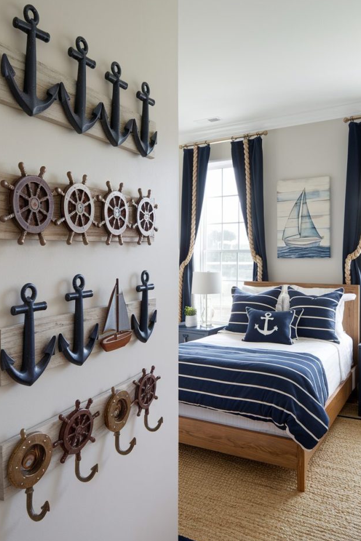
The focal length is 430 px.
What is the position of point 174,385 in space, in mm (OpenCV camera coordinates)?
(-21, 438, 1639)

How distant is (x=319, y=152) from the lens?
179 inches

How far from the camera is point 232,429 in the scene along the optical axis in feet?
8.88

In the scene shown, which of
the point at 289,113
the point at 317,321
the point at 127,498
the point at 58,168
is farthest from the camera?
the point at 289,113

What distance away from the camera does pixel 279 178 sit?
4776mm

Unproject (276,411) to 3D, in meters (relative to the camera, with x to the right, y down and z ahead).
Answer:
(0.56, 0.82, 2.52)

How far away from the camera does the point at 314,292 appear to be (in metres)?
4.20

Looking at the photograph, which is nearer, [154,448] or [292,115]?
[154,448]

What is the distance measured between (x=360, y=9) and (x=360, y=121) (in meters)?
1.72

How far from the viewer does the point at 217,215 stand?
531 centimetres

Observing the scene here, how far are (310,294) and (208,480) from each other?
2.14 meters

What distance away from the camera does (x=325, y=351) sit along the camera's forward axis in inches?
131

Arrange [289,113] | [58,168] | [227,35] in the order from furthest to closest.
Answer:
[289,113], [227,35], [58,168]

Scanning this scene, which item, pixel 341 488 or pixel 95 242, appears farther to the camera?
pixel 341 488

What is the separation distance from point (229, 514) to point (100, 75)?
2183mm

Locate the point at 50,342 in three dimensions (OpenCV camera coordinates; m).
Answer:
(-0.31, 0.17, 1.02)

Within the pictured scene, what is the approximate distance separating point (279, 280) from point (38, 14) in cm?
409

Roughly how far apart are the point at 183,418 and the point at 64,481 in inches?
73.7

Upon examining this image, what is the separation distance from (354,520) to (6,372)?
2147 millimetres

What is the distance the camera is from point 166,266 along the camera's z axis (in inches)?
62.0

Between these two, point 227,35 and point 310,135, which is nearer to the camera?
point 227,35

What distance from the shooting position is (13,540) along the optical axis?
95 centimetres

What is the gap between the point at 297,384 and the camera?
2.58 meters
